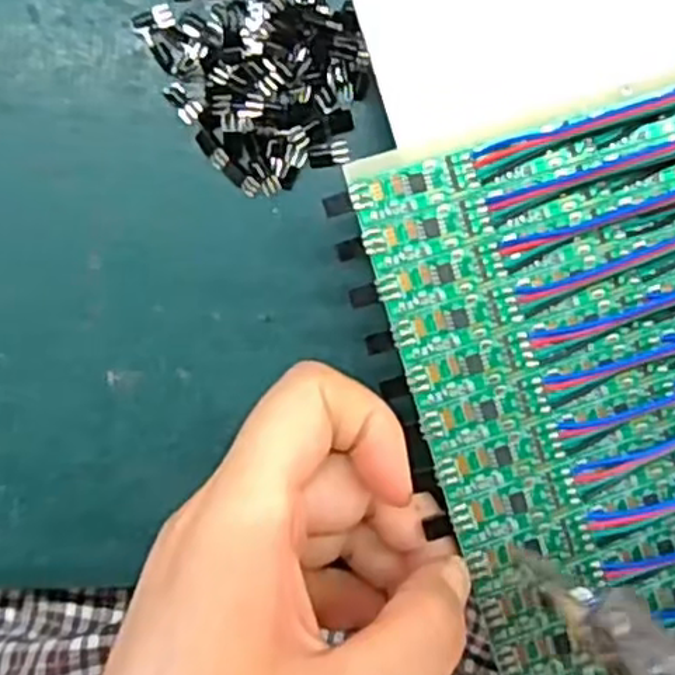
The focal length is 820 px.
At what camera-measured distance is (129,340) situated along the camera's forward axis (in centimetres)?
24.7

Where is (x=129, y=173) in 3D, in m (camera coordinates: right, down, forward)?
(-0.059, -0.048, 0.244)

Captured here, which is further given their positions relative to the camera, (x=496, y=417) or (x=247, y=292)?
(x=247, y=292)

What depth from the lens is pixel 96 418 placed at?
0.815ft

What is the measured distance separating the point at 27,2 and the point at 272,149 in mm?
83

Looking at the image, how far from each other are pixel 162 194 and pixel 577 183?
119 millimetres

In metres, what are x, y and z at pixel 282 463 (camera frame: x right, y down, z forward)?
(-0.011, 0.026, 0.186)

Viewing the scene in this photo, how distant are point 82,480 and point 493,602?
11.9 cm

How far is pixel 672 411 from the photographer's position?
209 millimetres

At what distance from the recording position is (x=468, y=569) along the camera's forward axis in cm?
21.2

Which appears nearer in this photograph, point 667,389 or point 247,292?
point 667,389

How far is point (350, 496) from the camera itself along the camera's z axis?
20.9 centimetres

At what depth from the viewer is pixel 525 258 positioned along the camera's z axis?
0.208 m

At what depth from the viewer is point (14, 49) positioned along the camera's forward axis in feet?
0.799

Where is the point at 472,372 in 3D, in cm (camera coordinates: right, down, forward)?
(3.5, 0.8, 21.0)

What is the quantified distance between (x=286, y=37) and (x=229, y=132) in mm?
33

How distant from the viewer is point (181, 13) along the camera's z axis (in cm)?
23.9

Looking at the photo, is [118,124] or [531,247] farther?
[118,124]

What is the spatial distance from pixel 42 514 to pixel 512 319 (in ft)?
0.465

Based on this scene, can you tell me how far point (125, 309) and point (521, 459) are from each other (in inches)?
4.65

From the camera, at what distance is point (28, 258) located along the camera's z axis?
0.805 feet
